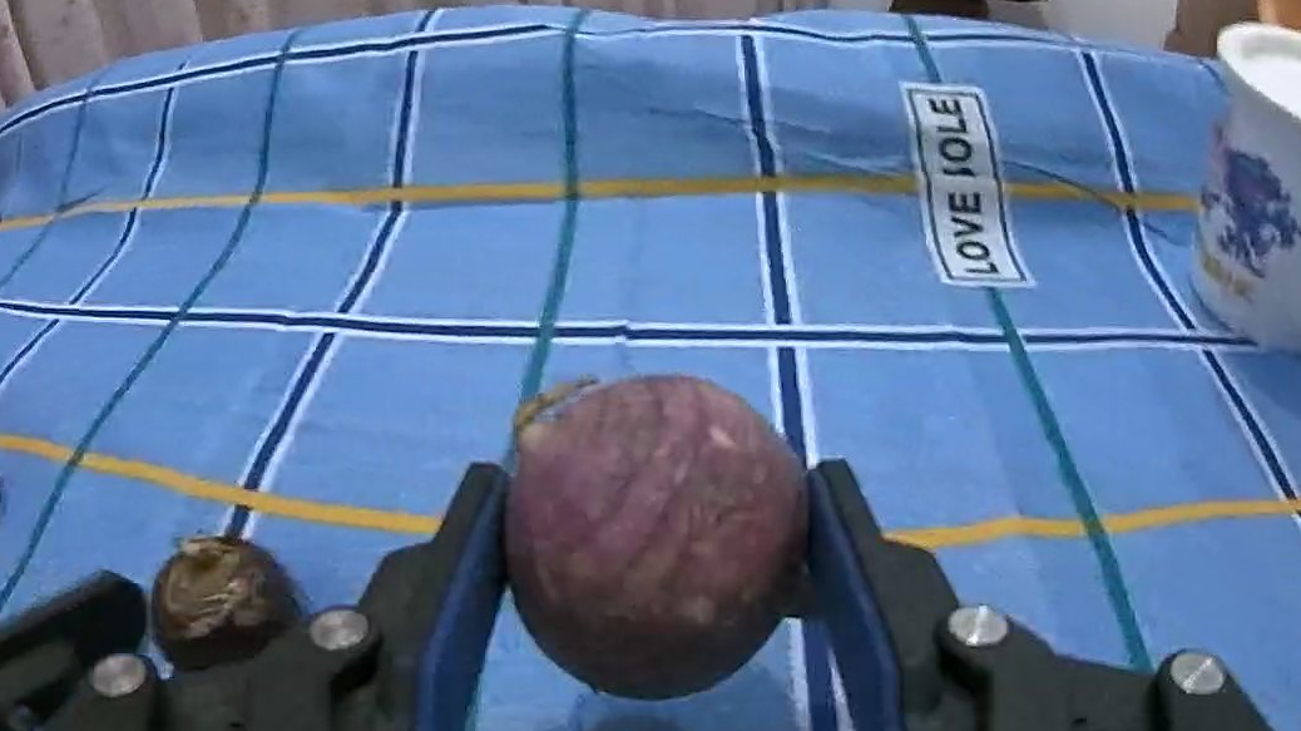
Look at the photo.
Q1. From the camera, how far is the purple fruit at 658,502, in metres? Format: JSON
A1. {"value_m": 0.097}

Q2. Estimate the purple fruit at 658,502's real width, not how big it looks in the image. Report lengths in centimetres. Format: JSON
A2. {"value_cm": 4.2}

